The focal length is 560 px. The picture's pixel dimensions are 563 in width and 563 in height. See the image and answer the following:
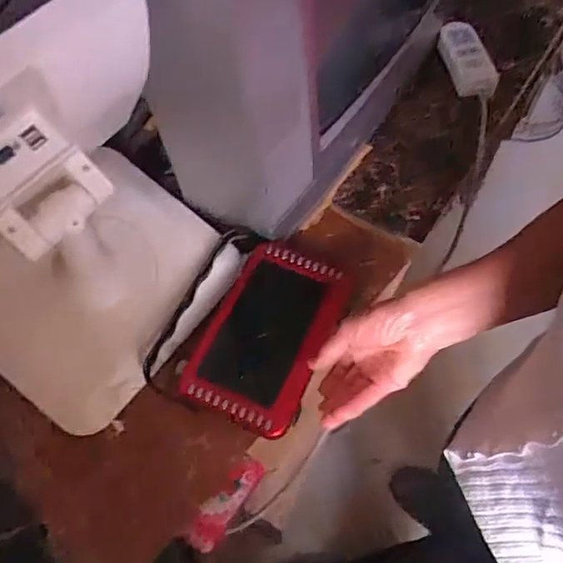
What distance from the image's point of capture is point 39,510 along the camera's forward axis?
569 millimetres

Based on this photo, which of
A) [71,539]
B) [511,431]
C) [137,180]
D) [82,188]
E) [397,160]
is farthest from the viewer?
[397,160]

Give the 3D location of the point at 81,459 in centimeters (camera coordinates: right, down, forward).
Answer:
(-21.0, 18.6, 58.2)

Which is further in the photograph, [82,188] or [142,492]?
[142,492]

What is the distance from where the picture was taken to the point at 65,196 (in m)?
0.483

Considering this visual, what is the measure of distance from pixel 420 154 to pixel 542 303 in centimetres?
35.4

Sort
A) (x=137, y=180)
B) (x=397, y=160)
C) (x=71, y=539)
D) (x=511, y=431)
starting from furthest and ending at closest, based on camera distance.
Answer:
(x=397, y=160) → (x=137, y=180) → (x=71, y=539) → (x=511, y=431)

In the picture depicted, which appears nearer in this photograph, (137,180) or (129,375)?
(129,375)

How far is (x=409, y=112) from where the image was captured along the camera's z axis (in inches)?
30.48

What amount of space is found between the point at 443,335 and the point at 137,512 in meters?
0.355

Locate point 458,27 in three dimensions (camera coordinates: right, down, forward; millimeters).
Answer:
(260, -372, 816)

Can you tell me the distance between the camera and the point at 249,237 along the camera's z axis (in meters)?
0.666

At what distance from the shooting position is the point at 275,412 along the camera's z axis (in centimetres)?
55.1

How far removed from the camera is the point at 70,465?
58.0 cm

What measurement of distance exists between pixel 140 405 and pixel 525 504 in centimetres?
38.4

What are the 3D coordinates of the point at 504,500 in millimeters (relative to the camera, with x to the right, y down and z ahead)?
(176, 173, 438)

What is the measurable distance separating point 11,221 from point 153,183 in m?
0.248

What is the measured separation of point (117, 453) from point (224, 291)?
20.7 cm

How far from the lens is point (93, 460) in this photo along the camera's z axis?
1.912 ft

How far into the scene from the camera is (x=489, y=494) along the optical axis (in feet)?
1.492

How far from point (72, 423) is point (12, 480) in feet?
0.277

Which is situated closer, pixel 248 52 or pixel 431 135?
pixel 248 52

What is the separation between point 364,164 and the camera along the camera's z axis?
2.478 ft
